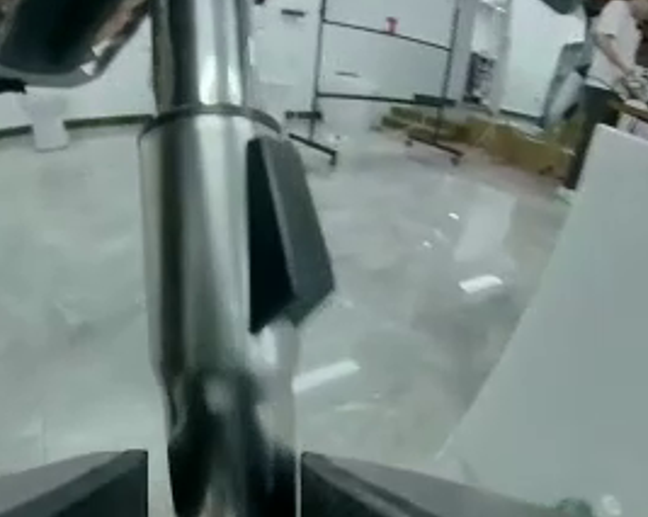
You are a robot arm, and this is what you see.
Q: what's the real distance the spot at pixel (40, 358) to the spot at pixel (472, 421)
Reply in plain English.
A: The distance of the spot at pixel (40, 358) from the spot at pixel (472, 421) is about 90.9 centimeters.
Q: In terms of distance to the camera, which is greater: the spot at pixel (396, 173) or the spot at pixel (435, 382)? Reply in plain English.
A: Seen from the camera, of the spot at pixel (396, 173) and the spot at pixel (435, 382) the further one is the spot at pixel (396, 173).
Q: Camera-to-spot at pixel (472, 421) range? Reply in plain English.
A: Seen from the camera, the spot at pixel (472, 421) lies at a depth of 69.8 centimeters.
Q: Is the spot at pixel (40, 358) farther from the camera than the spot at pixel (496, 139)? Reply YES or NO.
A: NO
